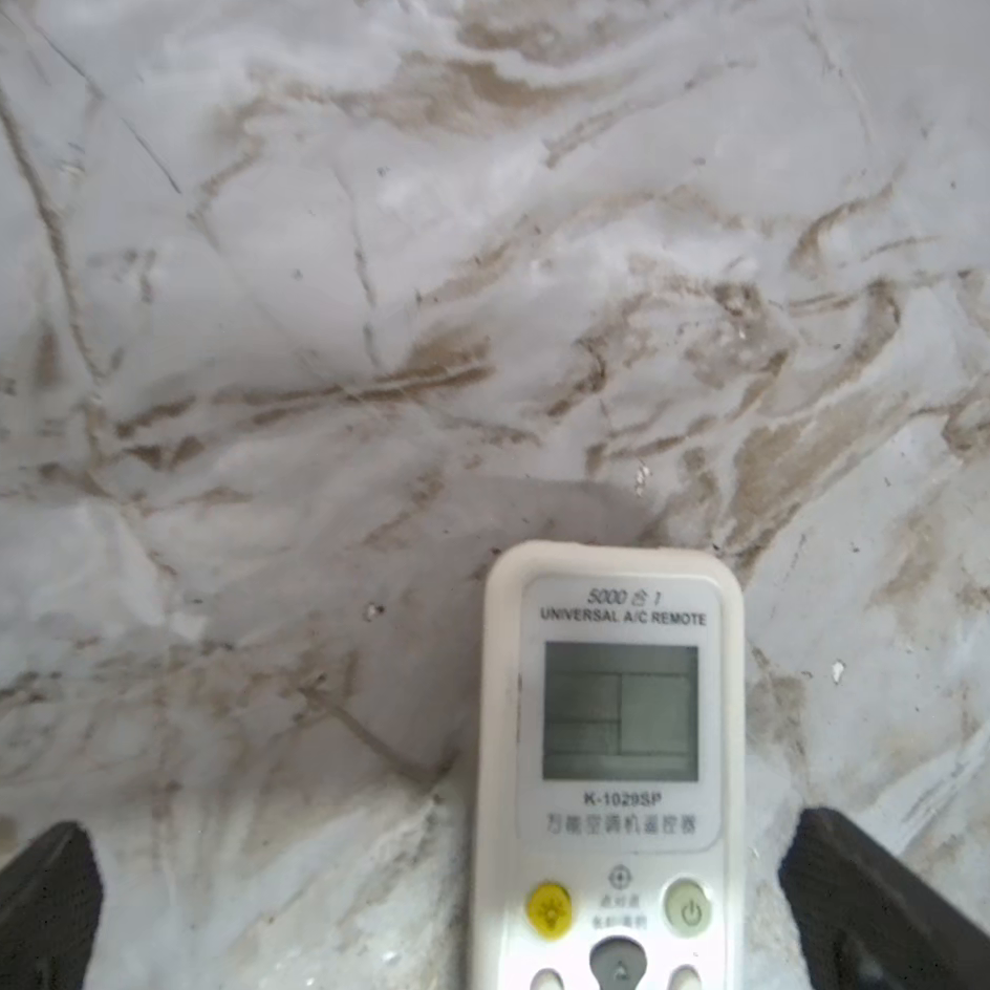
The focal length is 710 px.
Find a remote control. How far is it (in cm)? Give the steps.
Location: (604, 915)
Edge pixels: (477, 798), (740, 804)
Apparent span = sqrt((740 - 477)**2 + (804 - 798)**2) = 263 px
Actual span ~ 4.9 cm
Distance from the camera = focal length * actual span / apparent span = 710 * 4.9 / 263 = 13.2 cm
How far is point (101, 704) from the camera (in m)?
0.140
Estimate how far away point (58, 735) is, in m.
0.138
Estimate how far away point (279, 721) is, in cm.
14.3
